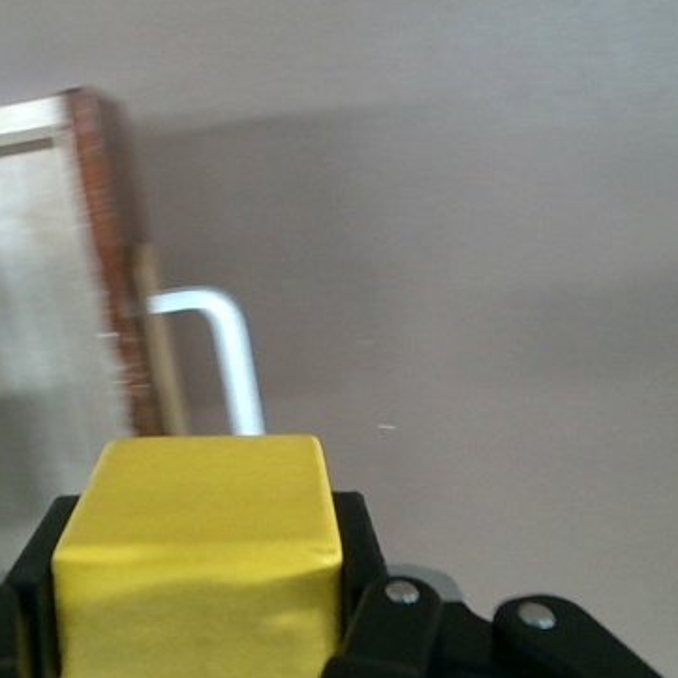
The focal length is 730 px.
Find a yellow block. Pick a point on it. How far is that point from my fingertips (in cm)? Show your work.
Where the fingertips would meet: at (208, 528), depth ≈ 16.4 cm
Yellow block: at (194, 571), depth ≈ 12.1 cm
Forward = object depth − fingertip depth = 12.1 − 16.4 = -4.3 cm
Right of the fingertips ≈ 0.0 cm
Down from the fingertips ≈ -0.8 cm
Distance = √(forward² + right² + down²) = √((-4.3)² + 0.0² + (-0.8)²) = 4.4 cm
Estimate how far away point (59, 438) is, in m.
0.283
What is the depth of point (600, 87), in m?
0.406
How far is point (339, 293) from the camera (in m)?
0.432
